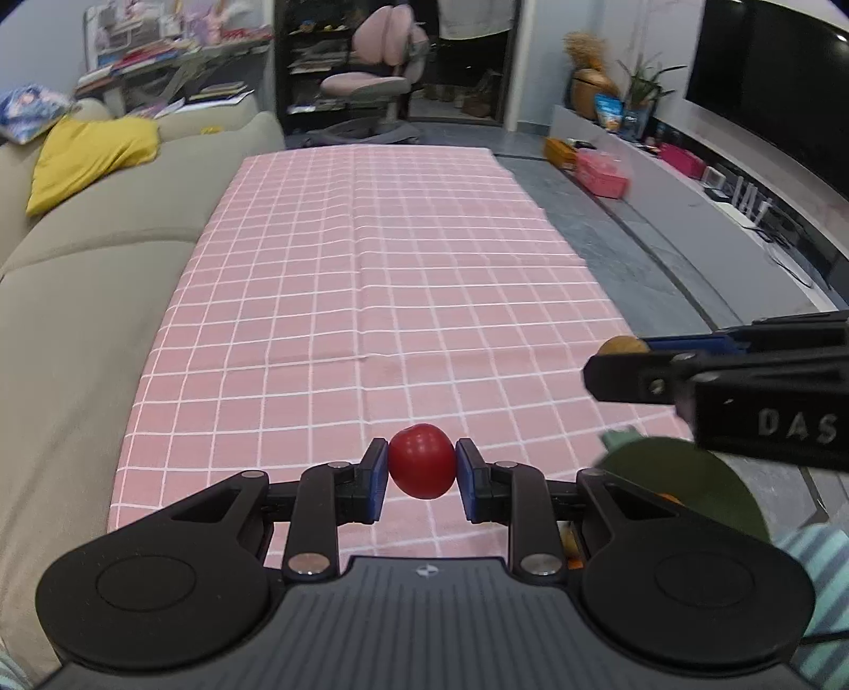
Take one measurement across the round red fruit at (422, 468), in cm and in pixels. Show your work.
Real span: about 2.8 cm
Edges: (422, 423), (422, 499)
Apparent span = 499 - 423 = 76 px
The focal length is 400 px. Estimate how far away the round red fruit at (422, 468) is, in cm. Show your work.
Distance = focal length * real span / apparent span = 400 * 2.8 / 76 = 14.7 cm
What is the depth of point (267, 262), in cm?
51.2
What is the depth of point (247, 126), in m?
1.107
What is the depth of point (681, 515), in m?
0.066
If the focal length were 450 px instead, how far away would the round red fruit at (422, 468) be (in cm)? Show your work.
Distance = focal length * real span / apparent span = 450 * 2.8 / 76 = 16.6 cm
